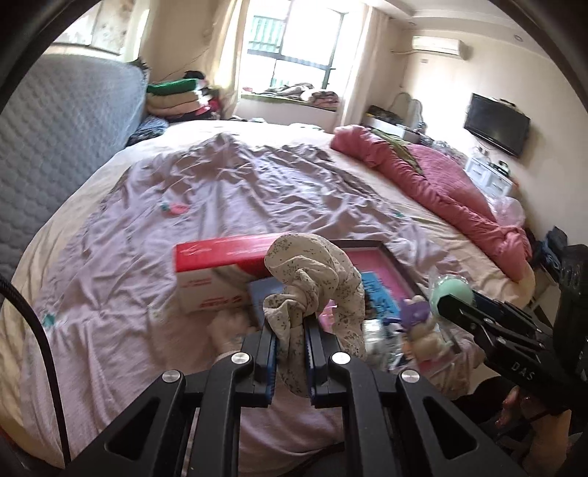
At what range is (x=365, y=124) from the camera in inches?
110.54

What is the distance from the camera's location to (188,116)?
4.657 feet

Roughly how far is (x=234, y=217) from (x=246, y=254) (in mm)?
221

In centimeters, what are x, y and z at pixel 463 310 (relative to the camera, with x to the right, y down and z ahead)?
(13.5, 4.3, 13.7)

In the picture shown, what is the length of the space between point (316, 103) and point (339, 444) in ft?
11.008

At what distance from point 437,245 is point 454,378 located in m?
0.387

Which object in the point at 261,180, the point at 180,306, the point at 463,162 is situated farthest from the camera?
the point at 463,162

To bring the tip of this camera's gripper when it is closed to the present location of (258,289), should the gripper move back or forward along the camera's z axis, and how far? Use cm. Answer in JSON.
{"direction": "forward", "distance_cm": 15.7}

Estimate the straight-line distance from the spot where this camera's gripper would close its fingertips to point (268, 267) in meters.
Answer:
0.032

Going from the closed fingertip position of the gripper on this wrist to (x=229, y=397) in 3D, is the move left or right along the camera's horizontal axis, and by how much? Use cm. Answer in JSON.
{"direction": "left", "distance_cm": 1.9}

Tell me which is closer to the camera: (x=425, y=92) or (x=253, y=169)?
(x=253, y=169)

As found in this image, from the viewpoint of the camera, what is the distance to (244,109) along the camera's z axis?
241.6 cm

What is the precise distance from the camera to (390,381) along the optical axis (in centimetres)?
6.7

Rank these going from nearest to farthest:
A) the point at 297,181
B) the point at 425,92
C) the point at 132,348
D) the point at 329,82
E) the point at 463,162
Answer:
1. the point at 132,348
2. the point at 297,181
3. the point at 463,162
4. the point at 425,92
5. the point at 329,82

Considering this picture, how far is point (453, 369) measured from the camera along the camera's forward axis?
0.963 ft

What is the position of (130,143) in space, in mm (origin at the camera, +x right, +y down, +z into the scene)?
(-917, -643, 916)

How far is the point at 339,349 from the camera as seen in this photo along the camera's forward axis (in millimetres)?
86

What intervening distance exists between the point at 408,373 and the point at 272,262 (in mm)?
94

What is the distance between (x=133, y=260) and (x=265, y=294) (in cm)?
26.3

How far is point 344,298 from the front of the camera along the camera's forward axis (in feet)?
0.404

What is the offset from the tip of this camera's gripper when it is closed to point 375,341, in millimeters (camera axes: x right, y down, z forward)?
(96, 62, 103)

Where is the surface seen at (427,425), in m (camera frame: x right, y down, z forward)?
(0.038, 0.048, 0.041)

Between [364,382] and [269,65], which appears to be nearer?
[364,382]

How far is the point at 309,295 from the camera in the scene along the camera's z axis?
10.9cm

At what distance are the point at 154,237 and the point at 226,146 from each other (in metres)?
0.450

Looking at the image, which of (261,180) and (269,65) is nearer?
(261,180)

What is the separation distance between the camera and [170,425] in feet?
0.148
